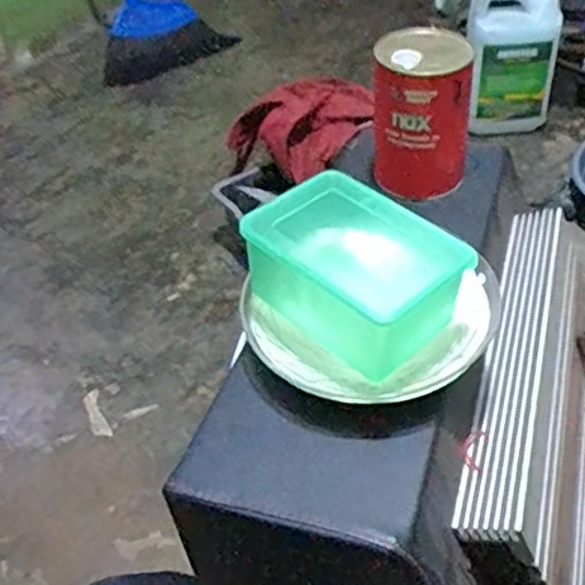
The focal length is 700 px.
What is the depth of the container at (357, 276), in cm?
57.0
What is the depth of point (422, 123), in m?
0.704
